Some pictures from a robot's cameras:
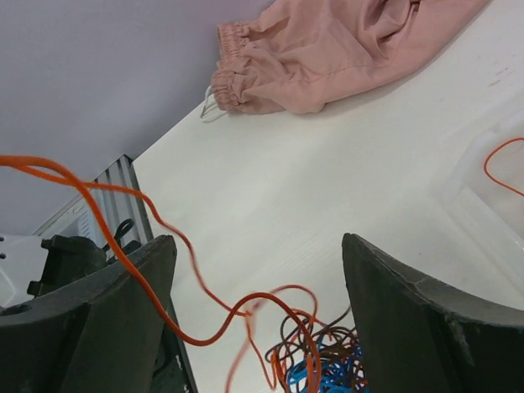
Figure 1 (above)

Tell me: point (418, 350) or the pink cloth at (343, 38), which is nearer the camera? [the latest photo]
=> point (418, 350)
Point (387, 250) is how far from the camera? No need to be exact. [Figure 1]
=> 35 cm
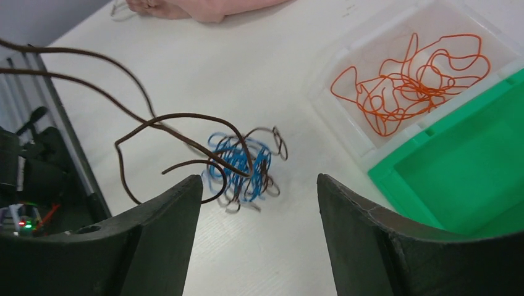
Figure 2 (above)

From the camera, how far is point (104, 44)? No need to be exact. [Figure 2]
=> 47 cm
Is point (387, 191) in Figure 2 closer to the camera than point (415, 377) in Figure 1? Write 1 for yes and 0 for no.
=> 0
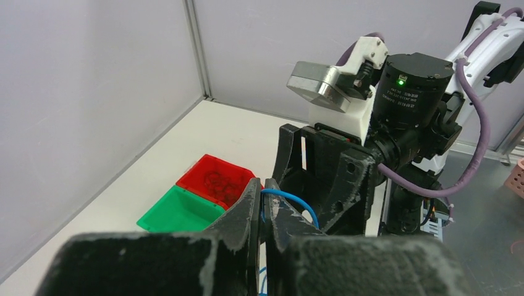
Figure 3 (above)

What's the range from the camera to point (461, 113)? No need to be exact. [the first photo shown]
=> 38 cm
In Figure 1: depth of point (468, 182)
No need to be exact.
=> 30 cm
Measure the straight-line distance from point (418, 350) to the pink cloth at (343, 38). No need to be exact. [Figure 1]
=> 44 cm
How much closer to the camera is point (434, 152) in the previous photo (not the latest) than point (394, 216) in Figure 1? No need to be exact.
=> 5 cm
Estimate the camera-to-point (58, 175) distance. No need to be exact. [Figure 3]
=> 63 cm
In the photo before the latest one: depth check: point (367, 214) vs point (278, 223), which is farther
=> point (278, 223)
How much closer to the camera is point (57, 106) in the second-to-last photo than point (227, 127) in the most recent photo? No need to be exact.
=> 46 cm
